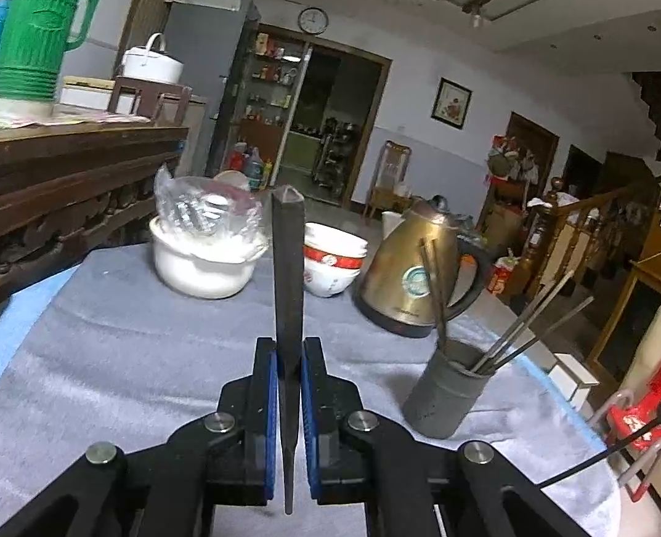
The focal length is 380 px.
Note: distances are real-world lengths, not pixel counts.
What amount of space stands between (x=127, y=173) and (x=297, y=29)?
4421 millimetres

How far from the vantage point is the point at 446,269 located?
0.621 metres

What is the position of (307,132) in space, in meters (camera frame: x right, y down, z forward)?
(-0.279, -1.833, 4.869)

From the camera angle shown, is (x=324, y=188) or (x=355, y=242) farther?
(x=324, y=188)

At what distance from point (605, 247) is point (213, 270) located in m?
3.810

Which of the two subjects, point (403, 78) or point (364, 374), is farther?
point (403, 78)

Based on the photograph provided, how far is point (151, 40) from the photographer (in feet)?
4.816

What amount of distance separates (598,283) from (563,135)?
2.924m

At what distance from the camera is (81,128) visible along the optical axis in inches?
17.83

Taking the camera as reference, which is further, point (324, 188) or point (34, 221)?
point (324, 188)

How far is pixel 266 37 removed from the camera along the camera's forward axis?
4123 millimetres

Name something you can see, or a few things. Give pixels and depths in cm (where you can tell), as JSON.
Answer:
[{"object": "brass kettle", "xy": [419, 272]}, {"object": "grey utensil holder", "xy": [446, 395], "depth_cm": 38.5}, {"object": "dark chopstick", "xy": [287, 272]}, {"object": "round cloth-covered table", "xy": [111, 352], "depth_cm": 35.5}, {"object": "green thermos", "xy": [43, 26], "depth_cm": 35.8}]

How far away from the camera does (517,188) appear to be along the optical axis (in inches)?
195.38

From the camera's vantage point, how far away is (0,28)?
36.9cm

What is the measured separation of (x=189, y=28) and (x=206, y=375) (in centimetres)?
294.9

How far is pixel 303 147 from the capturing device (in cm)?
498.7

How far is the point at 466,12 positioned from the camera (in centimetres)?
339.4

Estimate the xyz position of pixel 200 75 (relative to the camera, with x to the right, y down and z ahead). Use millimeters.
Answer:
(-963, -1482, 2504)
